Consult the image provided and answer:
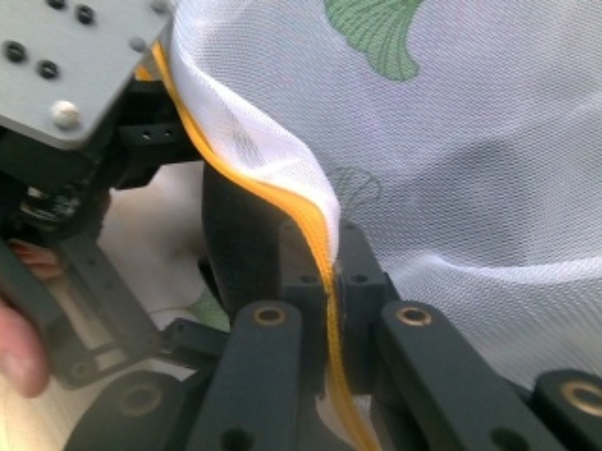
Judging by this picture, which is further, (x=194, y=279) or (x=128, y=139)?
(x=194, y=279)

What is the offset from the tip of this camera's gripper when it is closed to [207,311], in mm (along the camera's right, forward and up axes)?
(-51, 97, -38)

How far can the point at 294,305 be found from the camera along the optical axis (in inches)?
3.12

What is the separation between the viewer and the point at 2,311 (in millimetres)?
131

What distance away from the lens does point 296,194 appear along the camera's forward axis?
0.313 feet

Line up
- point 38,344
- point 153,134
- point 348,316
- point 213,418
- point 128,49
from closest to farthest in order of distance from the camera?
point 213,418, point 348,316, point 128,49, point 38,344, point 153,134

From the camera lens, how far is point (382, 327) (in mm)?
69

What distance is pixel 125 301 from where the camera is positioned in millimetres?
134

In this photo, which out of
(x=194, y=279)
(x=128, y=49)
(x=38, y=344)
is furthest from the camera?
(x=194, y=279)

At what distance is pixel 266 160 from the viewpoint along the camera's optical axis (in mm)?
99

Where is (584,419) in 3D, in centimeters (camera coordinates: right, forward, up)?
(3.4, 5.1, -2.4)

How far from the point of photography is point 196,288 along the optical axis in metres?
0.216

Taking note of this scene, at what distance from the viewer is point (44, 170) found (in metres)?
0.112

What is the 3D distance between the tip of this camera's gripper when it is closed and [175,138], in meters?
0.080

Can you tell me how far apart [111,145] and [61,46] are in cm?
5.6

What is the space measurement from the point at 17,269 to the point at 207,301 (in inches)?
4.05

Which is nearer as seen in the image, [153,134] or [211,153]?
[211,153]

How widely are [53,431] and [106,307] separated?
0.333 ft

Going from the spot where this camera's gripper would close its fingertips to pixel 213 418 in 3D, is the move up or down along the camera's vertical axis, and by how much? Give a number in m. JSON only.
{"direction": "down", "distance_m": 0.017}

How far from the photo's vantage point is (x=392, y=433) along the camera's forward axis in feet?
0.219

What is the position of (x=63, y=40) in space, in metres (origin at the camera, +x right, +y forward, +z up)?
(-0.055, 0.092, 0.043)

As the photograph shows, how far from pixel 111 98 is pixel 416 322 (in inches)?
3.32

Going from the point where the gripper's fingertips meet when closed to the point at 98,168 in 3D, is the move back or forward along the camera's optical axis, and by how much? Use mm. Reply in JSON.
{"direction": "forward", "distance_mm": 28}

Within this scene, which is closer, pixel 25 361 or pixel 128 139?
pixel 25 361

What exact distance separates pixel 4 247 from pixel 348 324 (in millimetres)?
108

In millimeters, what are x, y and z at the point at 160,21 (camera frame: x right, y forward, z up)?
(-40, 114, 58)
